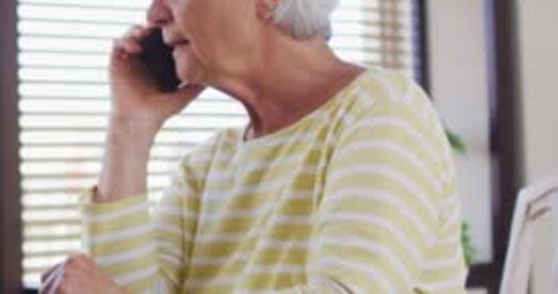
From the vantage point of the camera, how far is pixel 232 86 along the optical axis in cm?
174

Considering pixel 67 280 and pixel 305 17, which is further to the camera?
pixel 305 17

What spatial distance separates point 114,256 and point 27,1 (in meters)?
1.49

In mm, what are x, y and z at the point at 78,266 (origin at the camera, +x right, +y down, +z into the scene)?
(-220, 131, 1347)

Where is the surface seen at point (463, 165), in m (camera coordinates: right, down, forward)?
(0.55, 0.06, 3.78)

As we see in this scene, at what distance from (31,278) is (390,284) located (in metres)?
1.83

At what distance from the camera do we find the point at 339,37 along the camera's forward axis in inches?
146

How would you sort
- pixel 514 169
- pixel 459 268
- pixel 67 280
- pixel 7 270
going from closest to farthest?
1. pixel 67 280
2. pixel 459 268
3. pixel 7 270
4. pixel 514 169

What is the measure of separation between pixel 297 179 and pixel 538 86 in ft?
7.39

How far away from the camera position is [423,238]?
1444mm

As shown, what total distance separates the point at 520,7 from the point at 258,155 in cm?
217

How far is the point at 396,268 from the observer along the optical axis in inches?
54.7

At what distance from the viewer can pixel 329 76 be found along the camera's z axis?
5.68 ft

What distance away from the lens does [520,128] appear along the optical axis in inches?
147

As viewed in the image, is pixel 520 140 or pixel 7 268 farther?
pixel 520 140

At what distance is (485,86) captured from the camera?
3.72m

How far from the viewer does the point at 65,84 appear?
10.3 ft

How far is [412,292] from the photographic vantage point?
156 cm

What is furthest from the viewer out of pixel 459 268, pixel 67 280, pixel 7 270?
pixel 7 270

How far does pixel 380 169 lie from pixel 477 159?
7.73 ft

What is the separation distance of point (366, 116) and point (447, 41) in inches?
92.2

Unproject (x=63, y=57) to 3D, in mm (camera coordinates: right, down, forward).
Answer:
(-547, -228, 3136)
